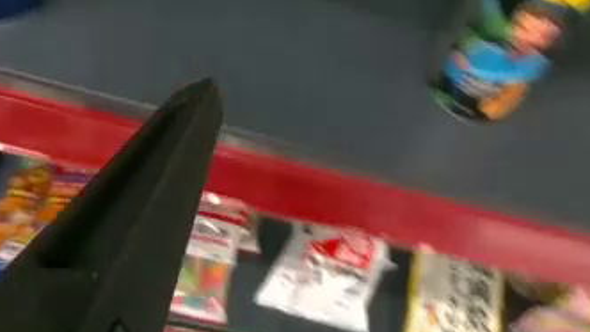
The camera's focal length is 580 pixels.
The camera is separated from the spot at (409, 155) by 35.9 cm.
The camera sees the spot at (551, 158) at a depth of 38.0 cm.
Relative to the camera, the spot at (80, 96) sits at a depth of 35.9 cm.
Of the spot at (420, 279) and the spot at (381, 50), the camera is farther from the spot at (420, 279).
The spot at (420, 279) and the spot at (574, 311) sit about 19.5 cm from each other.
Of the spot at (233, 158) and the spot at (574, 311), the one nearer the lens is the spot at (233, 158).
